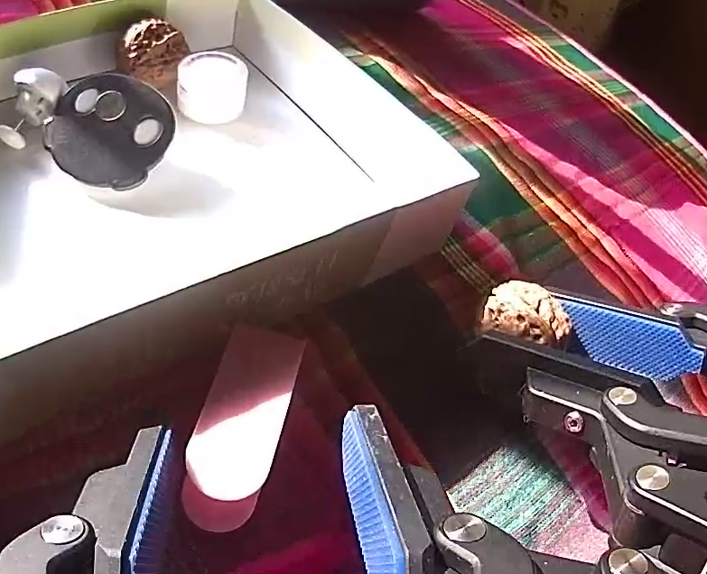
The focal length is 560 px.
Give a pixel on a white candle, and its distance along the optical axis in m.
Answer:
(212, 87), 0.192 m

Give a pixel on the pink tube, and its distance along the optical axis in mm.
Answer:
(244,421), 114 mm

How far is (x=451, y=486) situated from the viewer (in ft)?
0.466

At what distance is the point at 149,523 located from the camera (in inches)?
3.17

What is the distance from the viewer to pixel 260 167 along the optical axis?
19.5cm

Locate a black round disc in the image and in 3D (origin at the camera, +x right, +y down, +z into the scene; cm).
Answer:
(110,128), at (-7.9, -5.3, 16.5)

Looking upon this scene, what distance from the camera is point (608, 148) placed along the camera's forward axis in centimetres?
28.4

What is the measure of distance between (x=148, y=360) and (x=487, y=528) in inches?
3.42

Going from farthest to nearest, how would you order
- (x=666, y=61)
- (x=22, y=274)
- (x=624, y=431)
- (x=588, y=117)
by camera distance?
(x=666, y=61), (x=588, y=117), (x=22, y=274), (x=624, y=431)

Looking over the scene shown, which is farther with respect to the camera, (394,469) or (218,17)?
(218,17)

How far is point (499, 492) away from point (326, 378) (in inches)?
2.31

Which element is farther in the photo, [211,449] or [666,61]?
[666,61]

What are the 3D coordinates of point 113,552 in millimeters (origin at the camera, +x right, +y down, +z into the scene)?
(-34, 40, 70)

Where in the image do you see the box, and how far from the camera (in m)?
(352,245), 0.147 m

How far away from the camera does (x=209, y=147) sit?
19.5 centimetres

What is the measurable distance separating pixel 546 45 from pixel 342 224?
1.019 feet

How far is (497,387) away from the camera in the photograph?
0.148 meters

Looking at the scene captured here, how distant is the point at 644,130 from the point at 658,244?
121 mm

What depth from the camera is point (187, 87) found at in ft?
0.630

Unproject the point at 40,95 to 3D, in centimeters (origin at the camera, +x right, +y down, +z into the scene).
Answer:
(-10.8, -6.8, 16.4)

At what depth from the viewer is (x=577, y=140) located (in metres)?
0.278
